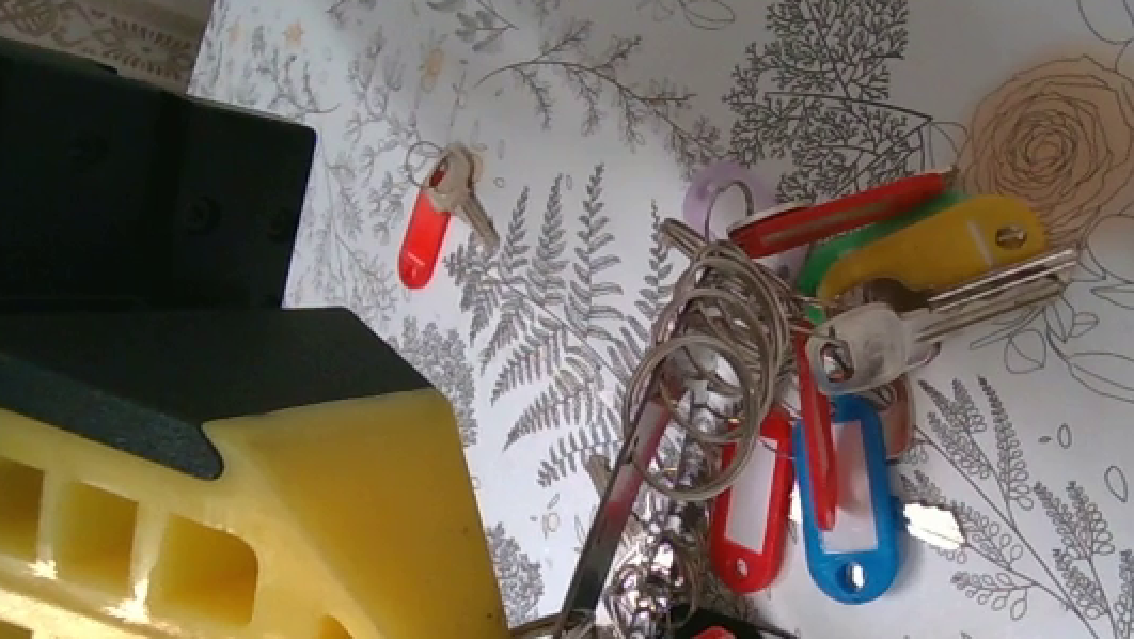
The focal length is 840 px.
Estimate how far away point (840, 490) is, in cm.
19.5
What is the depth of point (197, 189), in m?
0.126
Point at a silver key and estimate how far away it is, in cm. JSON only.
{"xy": [876, 340], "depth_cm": 16.6}
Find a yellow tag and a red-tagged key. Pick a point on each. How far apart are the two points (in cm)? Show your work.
Yellow tag: at (981, 234), depth: about 16.7 cm
Red-tagged key: at (776, 231), depth: about 18.3 cm
Offset across the image: about 3.9 cm
Depth offset = 18.3 - 16.7 = 1.6 cm
Distance = sqrt(offset across the image^2 + depth offset^2) = sqrt(3.9^2 + 1.6^2) = 4.2 cm
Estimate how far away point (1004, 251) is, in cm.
16.7
